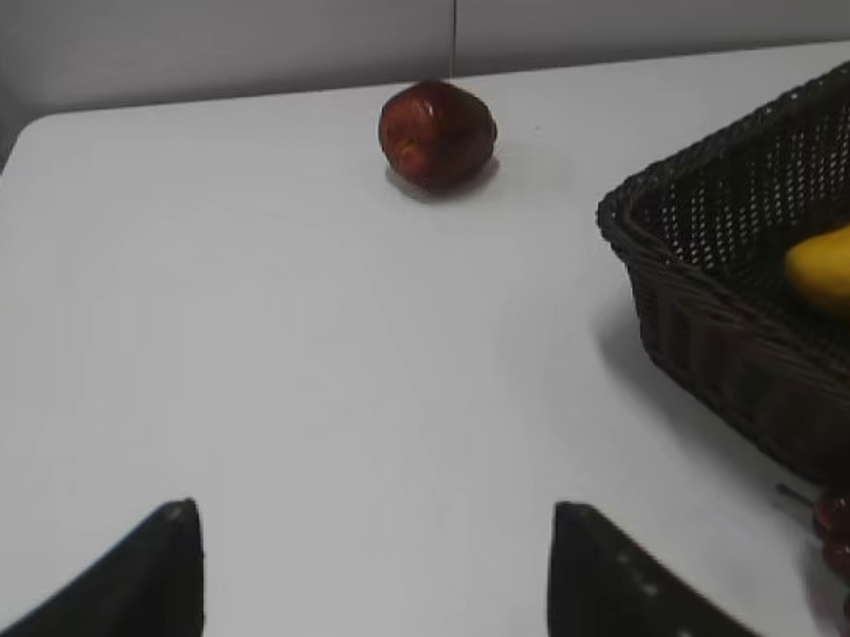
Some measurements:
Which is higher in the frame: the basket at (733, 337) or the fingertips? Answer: the basket at (733, 337)
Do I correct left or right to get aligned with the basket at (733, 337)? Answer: right
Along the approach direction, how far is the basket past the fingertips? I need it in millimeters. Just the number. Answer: 219
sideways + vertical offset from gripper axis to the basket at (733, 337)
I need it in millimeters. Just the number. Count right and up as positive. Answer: [159, -39]
